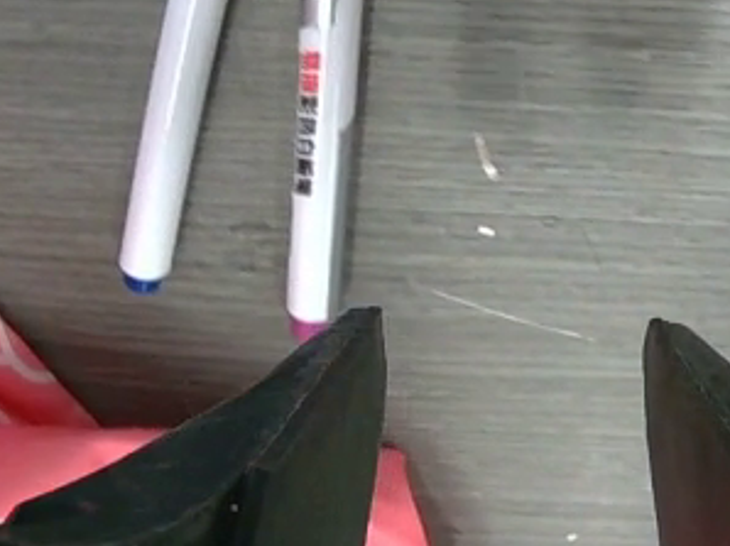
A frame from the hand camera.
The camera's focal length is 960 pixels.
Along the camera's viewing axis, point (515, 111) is 7 in out.
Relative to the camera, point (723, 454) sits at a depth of 3 in.
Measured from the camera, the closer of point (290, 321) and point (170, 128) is point (170, 128).
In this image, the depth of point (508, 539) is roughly 10 in.
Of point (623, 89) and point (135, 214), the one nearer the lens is point (623, 89).
